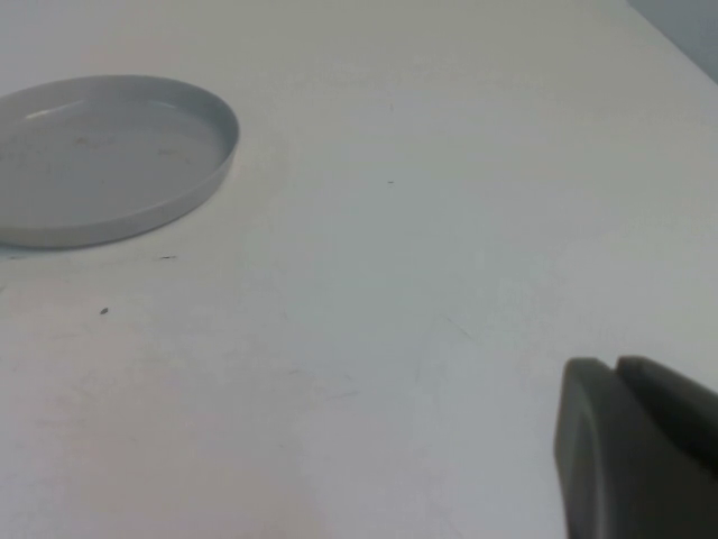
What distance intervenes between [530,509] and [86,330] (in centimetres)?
21.9

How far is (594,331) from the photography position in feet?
1.123

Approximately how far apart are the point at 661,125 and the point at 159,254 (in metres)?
0.366

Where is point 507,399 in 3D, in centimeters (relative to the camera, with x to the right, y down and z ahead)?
(6.8, 5.2, 30.9)

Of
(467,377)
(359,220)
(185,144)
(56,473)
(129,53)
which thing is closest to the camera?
(56,473)

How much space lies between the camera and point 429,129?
1.595 ft

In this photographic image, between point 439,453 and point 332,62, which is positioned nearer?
point 439,453

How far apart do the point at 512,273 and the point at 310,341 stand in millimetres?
121

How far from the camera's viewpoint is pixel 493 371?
0.321 meters

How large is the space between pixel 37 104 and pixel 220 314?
251 mm

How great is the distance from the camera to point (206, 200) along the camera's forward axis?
0.416 metres

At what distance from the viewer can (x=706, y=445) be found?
0.088 m

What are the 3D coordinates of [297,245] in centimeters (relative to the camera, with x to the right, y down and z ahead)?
(-3.4, -2.2, 38.7)

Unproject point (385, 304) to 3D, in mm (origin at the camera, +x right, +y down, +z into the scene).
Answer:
(15, 11, 352)

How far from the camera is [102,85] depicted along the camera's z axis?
49.6 centimetres

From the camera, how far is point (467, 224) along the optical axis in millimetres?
406

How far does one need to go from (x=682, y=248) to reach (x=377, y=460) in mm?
230

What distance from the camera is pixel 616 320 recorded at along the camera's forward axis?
349 mm

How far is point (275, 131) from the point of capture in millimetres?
479

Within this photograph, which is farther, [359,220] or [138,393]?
[359,220]

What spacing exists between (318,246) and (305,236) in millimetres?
12

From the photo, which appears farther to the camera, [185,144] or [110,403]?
[185,144]

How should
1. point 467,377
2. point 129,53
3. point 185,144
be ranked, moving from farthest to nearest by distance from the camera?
point 129,53, point 185,144, point 467,377
